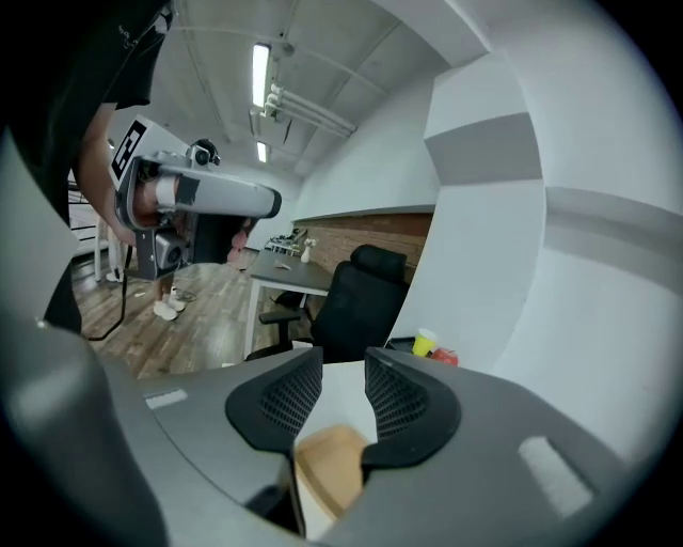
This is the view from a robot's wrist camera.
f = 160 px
Question: What's the depth of pixel (417,200) in this frame (millimetres)?
Answer: I'd say 753 mm.

Question: I'd like the distance from the camera to pixel (223,185). Answer in millimetres.
Answer: Roughly 86 mm.

Question: Check whether the distance from the camera to pixel (276,358) exceeds 60 mm. Return a boolean.
Answer: True

Question: Compute the depth of pixel (387,215) in camera coordinates. Answer in millimetres.
Answer: It's roughly 1151 mm from the lens.

